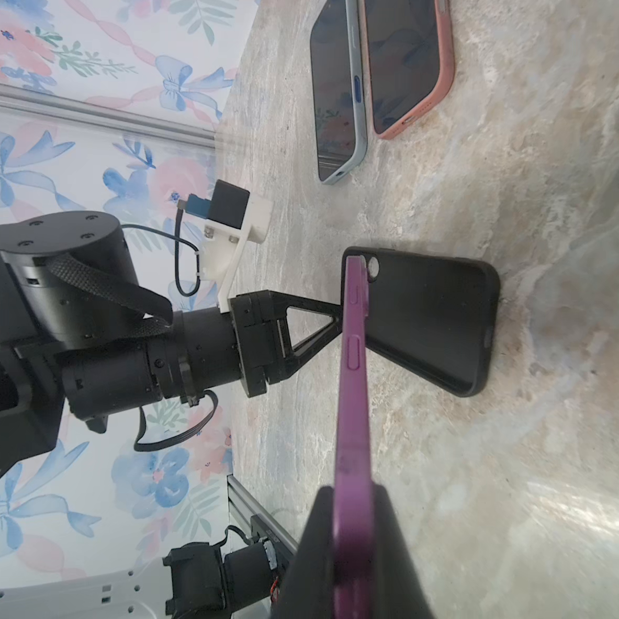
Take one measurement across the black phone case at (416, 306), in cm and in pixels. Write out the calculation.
Real size ≈ 7.3 cm
Endpoints: (409, 369), (423, 255)
Size in the image = √((423 − 409)² + (369 − 255)²) = 115 px
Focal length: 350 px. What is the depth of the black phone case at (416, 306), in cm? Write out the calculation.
Depth = focal length × real size / size in the image = 350 × 7.3 / 115 = 22.2 cm
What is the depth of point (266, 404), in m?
0.532
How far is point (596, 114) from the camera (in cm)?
14.8
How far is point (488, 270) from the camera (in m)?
0.190
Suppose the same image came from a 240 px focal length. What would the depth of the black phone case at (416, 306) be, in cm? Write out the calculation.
Depth = focal length × real size / size in the image = 240 × 7.3 / 115 = 15.2 cm
